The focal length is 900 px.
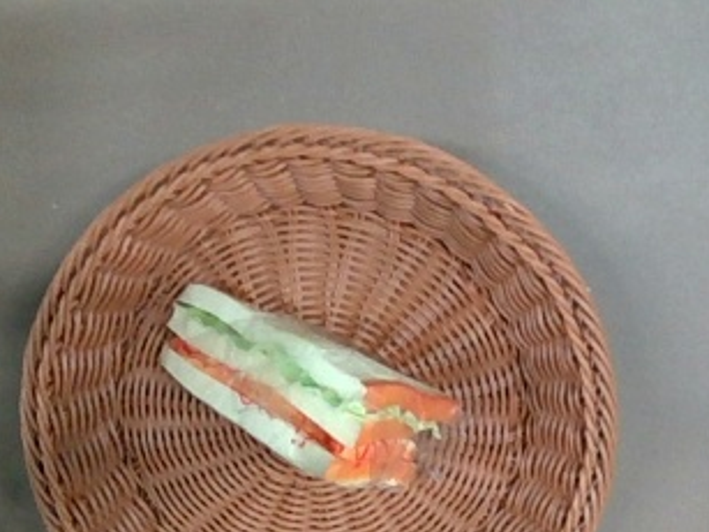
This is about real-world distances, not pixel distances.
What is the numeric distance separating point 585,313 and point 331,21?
0.638ft

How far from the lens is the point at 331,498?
1.570 feet

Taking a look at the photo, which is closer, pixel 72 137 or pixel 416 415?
pixel 416 415

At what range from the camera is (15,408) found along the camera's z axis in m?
0.49

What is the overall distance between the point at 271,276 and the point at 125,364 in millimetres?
94

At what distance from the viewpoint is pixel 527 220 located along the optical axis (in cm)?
41.8

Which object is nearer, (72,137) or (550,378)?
(550,378)

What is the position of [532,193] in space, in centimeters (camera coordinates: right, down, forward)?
(9.2, -3.6, 47.5)

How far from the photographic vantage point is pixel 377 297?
46.6 cm

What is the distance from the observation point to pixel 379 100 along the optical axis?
47.4 centimetres

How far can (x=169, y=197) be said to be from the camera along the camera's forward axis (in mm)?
428

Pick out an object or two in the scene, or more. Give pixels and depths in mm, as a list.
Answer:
- round reddish-brown basket (65,484): 450 mm
- sandwich (296,394): 378 mm

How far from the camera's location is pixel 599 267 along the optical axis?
47.7cm

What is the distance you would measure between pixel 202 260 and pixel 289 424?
0.13 m

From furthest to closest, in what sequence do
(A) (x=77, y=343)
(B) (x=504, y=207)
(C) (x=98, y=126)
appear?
(C) (x=98, y=126) > (A) (x=77, y=343) > (B) (x=504, y=207)

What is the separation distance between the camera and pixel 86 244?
0.43m

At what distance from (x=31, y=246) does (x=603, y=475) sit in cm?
32.2

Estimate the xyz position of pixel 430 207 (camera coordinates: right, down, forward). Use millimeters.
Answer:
(36, -27, 439)
